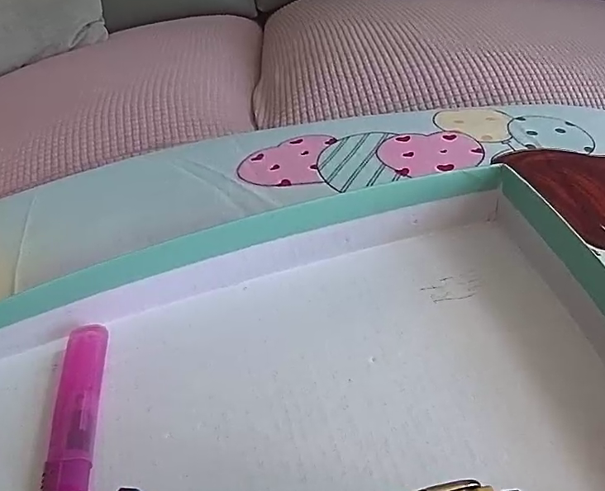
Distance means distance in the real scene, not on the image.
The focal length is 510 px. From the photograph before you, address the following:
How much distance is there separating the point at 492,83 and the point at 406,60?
81mm

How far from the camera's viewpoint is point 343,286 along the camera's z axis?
21.2 cm

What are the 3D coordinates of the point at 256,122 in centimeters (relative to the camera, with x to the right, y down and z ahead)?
(-4.2, -11.5, 46.0)

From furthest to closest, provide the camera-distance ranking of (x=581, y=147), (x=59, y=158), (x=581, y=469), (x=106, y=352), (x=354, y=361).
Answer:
(x=59, y=158) → (x=581, y=147) → (x=106, y=352) → (x=354, y=361) → (x=581, y=469)

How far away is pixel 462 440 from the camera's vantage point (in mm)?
151

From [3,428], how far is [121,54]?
1.855ft

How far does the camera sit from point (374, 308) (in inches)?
7.90

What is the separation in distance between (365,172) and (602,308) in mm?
151

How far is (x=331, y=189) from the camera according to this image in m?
0.274

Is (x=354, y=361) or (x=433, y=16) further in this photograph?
(x=433, y=16)

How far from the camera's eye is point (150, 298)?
0.216 m

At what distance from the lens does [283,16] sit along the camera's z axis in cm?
73.1

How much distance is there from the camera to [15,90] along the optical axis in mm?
599

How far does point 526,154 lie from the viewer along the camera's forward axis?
0.278m

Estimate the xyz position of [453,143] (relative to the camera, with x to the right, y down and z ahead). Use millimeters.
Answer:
(90, -65, 296)

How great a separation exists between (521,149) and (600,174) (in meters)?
0.050

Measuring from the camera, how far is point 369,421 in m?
0.162

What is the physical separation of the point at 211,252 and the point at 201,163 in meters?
0.126

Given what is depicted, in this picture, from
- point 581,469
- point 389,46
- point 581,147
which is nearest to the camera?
point 581,469

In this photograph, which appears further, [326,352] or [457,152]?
[457,152]

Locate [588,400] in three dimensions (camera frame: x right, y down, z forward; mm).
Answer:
(102, 51, 154)

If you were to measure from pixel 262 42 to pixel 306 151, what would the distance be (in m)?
0.506

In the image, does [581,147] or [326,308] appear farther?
[581,147]
